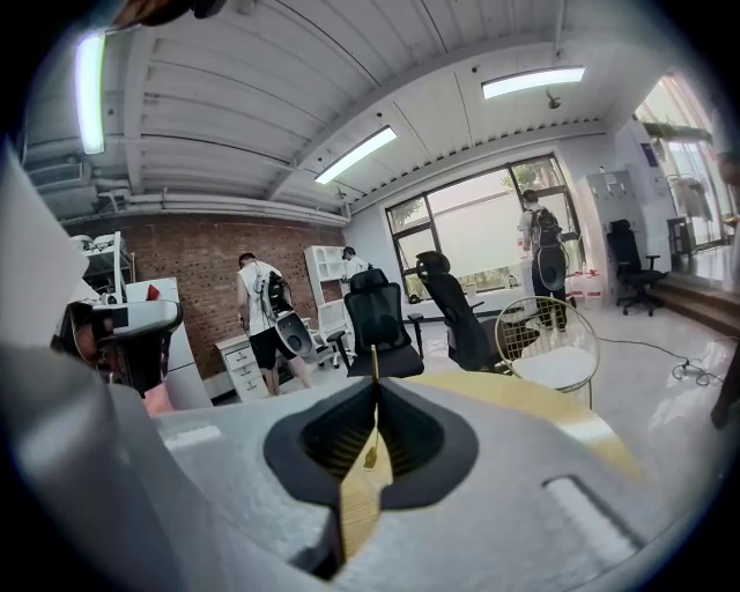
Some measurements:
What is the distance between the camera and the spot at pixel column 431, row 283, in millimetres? approx. 1085mm
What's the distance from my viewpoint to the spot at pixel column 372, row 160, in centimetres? approx. 253.0cm
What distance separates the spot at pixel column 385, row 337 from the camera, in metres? approx. 1.486m
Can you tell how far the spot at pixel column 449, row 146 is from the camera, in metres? approx. 2.336m
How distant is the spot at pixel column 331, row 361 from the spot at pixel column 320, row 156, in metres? approx. 3.151m
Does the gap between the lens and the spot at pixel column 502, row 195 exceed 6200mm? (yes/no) no
